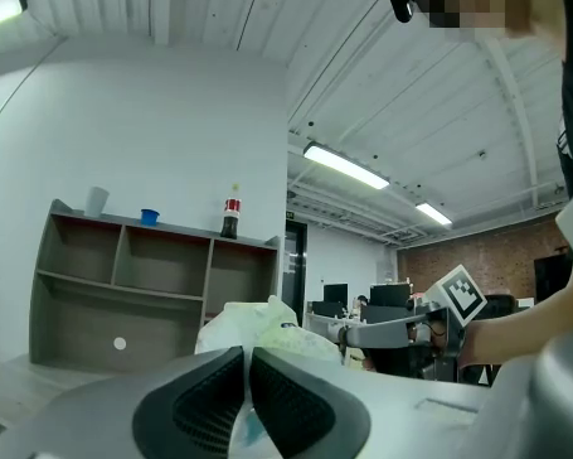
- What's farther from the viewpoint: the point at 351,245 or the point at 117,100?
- the point at 351,245
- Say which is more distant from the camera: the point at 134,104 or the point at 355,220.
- the point at 355,220
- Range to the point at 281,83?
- 1.33 metres
